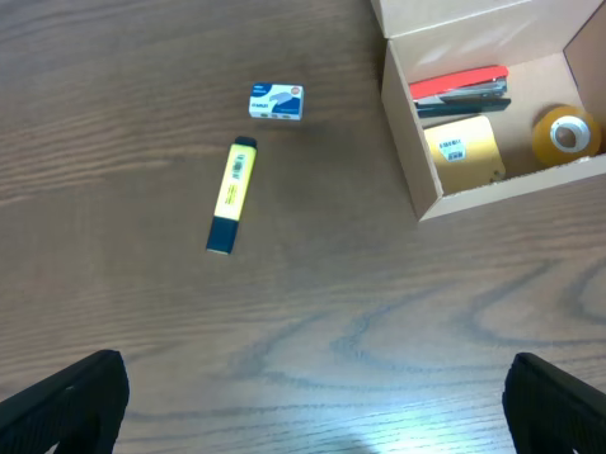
Q: In the camera image, which side of the yellow roll, right or left, is the one nearer the gripper?
A: left
Q: From the camera's view, which side of the gripper is the yellow roll on, right or left?
A: right
